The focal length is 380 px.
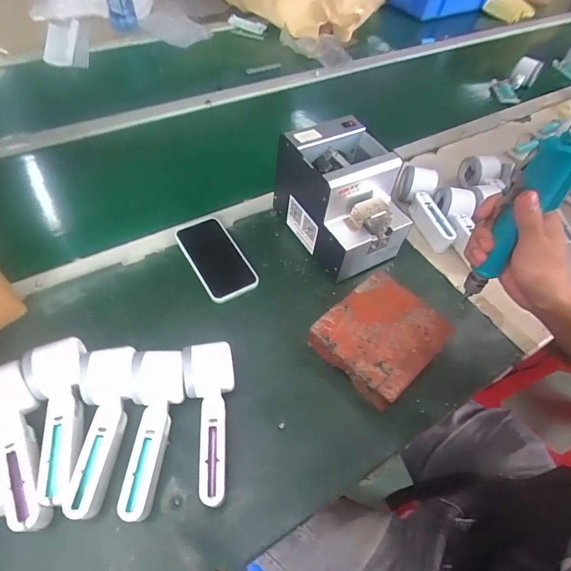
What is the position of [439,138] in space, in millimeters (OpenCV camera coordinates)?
(337, -321, 839)

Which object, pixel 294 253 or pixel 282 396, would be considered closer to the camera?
pixel 282 396

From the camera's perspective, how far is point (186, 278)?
0.55 metres

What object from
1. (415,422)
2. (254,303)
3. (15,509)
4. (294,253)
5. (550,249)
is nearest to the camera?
(15,509)

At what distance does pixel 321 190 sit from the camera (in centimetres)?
50.6

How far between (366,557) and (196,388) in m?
0.32

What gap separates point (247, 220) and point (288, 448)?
0.36 m

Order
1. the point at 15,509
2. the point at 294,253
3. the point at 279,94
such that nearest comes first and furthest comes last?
1. the point at 15,509
2. the point at 294,253
3. the point at 279,94

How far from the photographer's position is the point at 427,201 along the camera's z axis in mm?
648

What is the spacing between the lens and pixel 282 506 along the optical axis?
403 mm

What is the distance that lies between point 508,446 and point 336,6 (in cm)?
120.1

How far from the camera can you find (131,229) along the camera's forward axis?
98.3 centimetres

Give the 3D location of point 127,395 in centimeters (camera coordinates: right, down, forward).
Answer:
(-17.3, 12.0, 42.2)

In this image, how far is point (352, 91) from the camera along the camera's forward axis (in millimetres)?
1070

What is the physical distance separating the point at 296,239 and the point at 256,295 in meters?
0.12

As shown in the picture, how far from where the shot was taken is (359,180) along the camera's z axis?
0.51 meters

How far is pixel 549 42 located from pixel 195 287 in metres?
1.98

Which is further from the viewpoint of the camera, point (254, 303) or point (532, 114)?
point (532, 114)

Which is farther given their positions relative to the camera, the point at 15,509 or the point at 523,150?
the point at 523,150

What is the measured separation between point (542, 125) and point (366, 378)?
2.675 ft

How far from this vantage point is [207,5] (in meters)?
1.12

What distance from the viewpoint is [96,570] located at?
358 mm

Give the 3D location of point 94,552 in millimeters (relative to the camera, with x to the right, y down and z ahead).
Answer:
(-181, 253, 366)
